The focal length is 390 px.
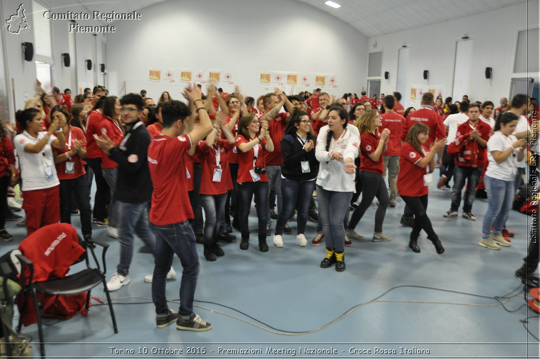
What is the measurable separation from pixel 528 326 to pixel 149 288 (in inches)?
124

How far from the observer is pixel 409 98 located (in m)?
15.7

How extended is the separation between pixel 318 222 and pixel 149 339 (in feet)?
9.43

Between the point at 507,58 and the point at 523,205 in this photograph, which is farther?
the point at 507,58

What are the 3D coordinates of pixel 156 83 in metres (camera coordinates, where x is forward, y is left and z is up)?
(16.44, 4.82, 4.08)

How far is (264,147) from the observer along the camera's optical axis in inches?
173

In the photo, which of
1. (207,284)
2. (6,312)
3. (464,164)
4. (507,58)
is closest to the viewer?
(6,312)

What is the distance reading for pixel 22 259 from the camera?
2441 mm

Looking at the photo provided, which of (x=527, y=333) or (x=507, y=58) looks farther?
(x=507, y=58)

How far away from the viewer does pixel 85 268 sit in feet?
12.2

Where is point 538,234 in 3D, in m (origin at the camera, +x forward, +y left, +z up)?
(3.34, -2.32, -0.48)

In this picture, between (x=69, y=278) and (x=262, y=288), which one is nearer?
(x=69, y=278)

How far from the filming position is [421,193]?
429 cm

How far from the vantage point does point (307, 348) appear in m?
2.69

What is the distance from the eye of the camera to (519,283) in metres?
3.75

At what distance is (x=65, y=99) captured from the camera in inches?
351

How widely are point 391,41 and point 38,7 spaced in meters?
13.6

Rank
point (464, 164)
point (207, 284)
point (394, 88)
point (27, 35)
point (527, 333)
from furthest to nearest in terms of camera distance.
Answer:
point (394, 88) → point (27, 35) → point (464, 164) → point (207, 284) → point (527, 333)

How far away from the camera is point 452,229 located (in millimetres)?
5316

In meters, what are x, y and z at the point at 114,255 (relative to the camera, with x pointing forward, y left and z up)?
(4.15, 1.67, -0.81)

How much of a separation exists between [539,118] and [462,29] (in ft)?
34.6

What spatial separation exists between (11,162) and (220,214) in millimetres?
2512

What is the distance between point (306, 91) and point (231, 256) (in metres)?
11.0
